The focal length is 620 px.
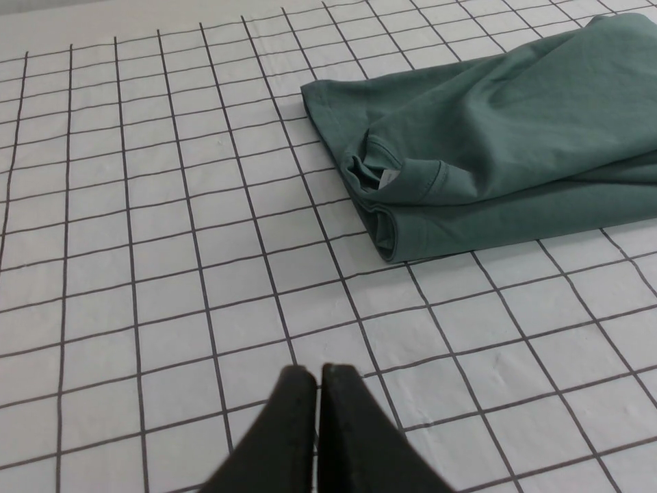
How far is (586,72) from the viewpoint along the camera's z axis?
488 mm

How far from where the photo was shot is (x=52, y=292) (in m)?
0.425

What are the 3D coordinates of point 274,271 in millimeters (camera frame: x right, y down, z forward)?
(-38, 18, 431)

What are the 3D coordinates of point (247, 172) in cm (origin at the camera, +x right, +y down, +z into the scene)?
(-6.6, -6.0, 50.4)

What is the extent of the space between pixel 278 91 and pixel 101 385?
1.059ft

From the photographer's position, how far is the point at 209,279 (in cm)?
42.8

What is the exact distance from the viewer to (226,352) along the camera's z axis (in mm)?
386

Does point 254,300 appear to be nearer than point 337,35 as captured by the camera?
Yes

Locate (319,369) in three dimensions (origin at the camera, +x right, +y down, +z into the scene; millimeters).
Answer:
(-6, 75, 376)

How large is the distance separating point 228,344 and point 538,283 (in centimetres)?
21.1

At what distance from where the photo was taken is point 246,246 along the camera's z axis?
448mm

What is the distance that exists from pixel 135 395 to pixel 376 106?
32.0cm

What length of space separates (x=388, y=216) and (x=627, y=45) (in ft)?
0.827

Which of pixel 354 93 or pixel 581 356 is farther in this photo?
pixel 354 93

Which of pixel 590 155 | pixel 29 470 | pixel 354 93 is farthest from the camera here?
pixel 354 93

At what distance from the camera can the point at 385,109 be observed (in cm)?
54.8

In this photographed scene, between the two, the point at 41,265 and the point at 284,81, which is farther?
the point at 284,81

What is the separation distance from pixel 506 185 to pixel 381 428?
0.353m

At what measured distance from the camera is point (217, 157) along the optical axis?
51.9 cm

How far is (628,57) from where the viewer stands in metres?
0.497

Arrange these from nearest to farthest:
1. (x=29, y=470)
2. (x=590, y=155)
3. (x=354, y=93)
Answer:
(x=29, y=470) → (x=590, y=155) → (x=354, y=93)

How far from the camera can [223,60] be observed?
2.037 ft

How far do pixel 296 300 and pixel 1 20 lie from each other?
0.538 m
